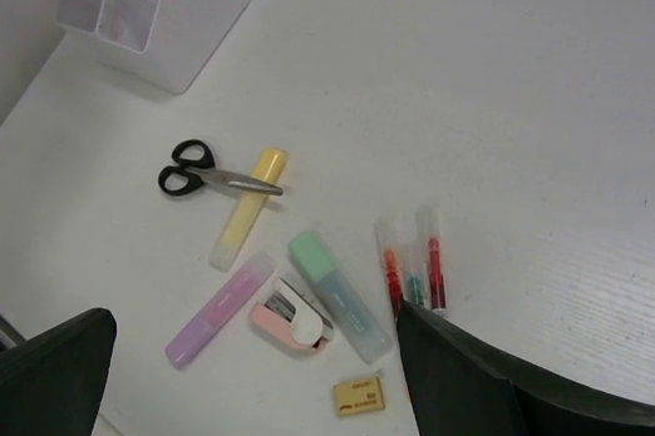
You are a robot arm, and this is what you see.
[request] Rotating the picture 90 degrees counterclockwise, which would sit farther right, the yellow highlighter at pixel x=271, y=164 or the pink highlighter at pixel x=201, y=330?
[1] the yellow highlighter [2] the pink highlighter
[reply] 2
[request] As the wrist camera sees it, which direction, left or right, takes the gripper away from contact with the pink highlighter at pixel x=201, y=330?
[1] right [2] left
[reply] 1
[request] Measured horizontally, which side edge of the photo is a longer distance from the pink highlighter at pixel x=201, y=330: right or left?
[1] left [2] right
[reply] 2
